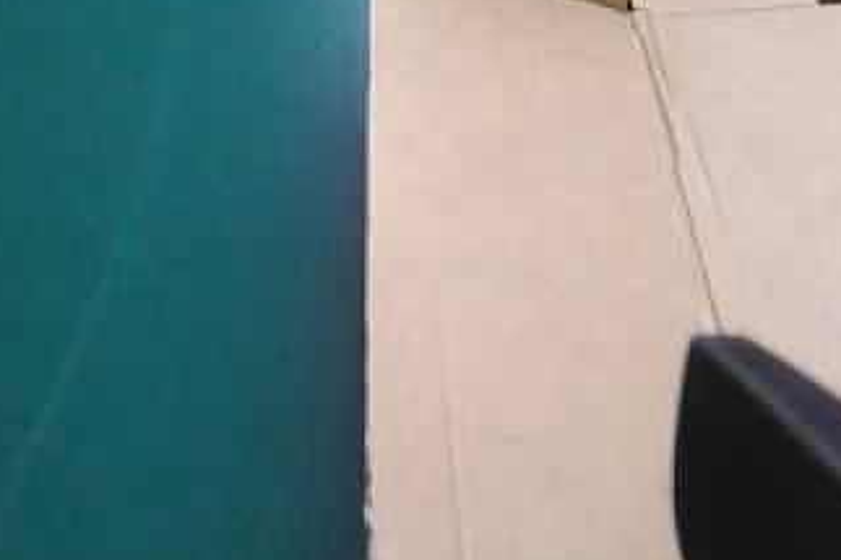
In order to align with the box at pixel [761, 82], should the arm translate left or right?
right
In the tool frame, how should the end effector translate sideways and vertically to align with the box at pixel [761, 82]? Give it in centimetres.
right by 16.1 cm and down by 6.7 cm
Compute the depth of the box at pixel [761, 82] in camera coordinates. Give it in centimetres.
around 41.6 cm
